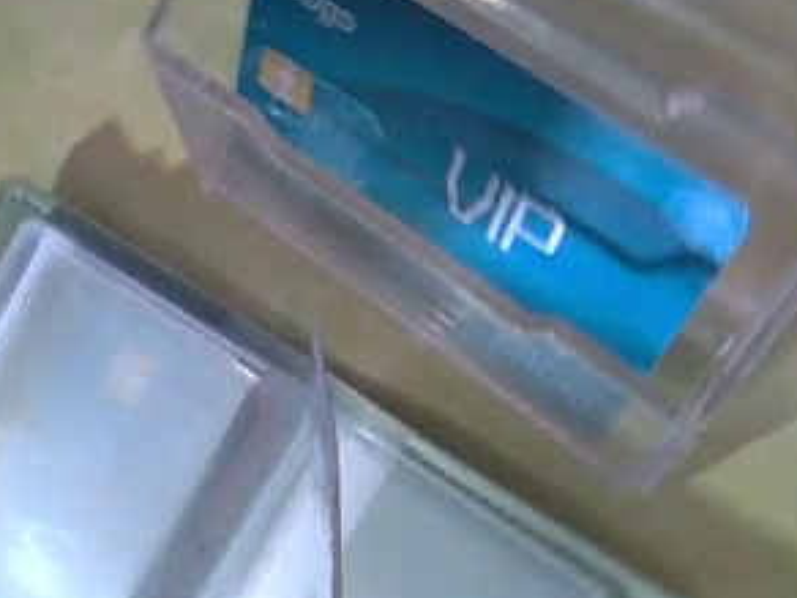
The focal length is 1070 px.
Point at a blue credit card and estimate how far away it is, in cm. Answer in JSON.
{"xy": [541, 192], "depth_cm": 15.6}
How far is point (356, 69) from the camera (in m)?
0.166
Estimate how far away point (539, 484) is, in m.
0.190
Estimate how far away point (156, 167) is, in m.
0.217
